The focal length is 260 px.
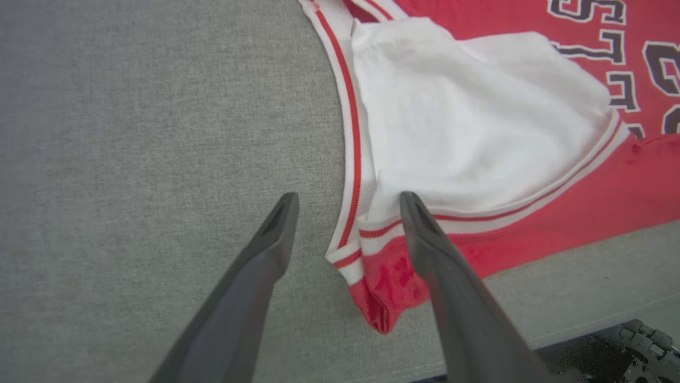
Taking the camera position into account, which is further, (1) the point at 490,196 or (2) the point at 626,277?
(2) the point at 626,277

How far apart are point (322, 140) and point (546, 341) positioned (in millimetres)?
166

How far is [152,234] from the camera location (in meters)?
0.122

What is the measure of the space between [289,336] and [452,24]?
189 mm

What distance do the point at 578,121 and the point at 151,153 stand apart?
8.63 inches

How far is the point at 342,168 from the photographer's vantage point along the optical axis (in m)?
0.133

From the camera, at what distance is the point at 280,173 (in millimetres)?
130

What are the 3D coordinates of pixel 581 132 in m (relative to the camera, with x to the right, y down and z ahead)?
(0.125, -0.026, 0.130)

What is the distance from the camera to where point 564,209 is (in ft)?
0.426

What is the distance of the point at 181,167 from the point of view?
0.415 ft

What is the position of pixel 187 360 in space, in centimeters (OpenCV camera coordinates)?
(-3.1, 3.6, 5.1)

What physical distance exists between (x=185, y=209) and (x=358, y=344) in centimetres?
10.8

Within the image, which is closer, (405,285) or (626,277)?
(405,285)

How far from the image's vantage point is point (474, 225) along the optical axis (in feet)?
0.406

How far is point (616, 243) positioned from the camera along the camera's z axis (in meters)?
0.144

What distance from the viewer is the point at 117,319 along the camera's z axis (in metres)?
0.118

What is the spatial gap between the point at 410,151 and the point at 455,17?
8.7cm

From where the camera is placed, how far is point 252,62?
13.6 centimetres

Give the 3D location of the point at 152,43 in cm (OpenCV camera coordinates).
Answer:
(-9.9, -7.4, 13.4)
